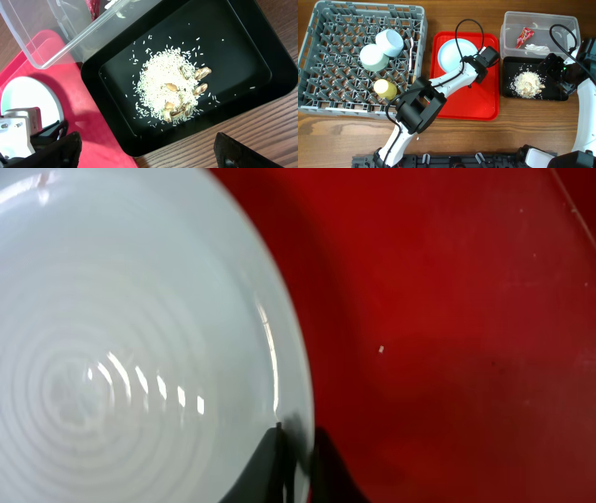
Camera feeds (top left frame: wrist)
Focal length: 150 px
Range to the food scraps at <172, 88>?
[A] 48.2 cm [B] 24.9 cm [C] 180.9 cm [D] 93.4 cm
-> [B] 24.9 cm
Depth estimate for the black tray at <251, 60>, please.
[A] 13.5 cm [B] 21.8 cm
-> [B] 21.8 cm
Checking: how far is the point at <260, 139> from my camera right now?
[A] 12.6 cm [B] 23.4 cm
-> [B] 23.4 cm
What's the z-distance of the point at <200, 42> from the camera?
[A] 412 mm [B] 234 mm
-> [B] 234 mm
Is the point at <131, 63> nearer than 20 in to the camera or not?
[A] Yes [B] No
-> [A] Yes
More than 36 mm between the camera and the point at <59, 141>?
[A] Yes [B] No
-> [A] Yes
